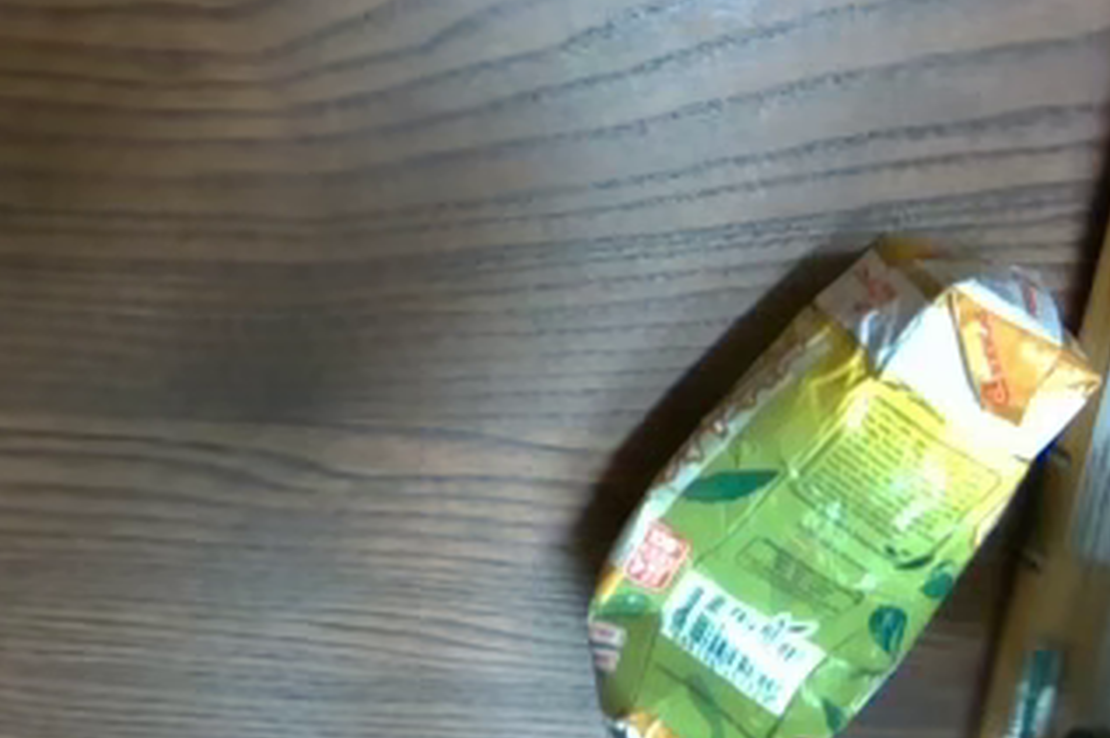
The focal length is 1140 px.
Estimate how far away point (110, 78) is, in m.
0.259
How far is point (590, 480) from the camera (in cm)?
29.1
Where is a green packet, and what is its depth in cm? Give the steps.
Pixel: (821, 508)
Edge pixels: (703, 426), (933, 610)
Span in the image = sqrt((933 - 703)^2 + (610 - 426)^2) = 295 px
True span: about 6.4 cm
Distance from the camera = focal length * true span / span in the image = 1140 * 6.4 / 295 = 24.7 cm
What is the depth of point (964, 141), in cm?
26.3
